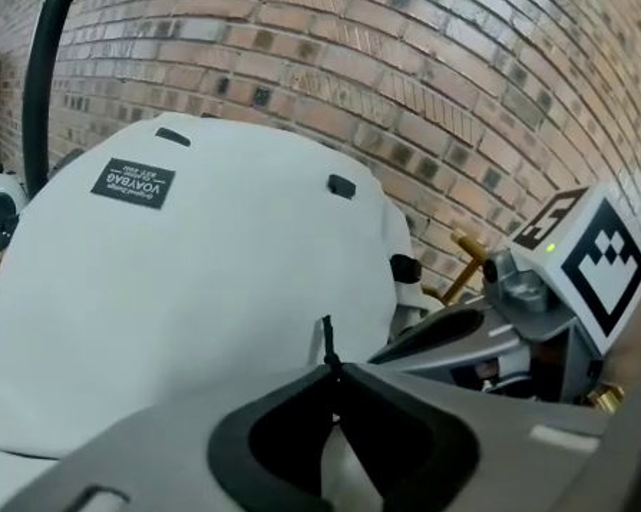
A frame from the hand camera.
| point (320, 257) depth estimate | 0.151 m |
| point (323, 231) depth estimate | 0.164 m |
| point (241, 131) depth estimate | 0.205 m |
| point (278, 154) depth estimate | 0.197 m |
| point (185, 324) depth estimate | 0.093 m |
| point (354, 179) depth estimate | 0.226 m |
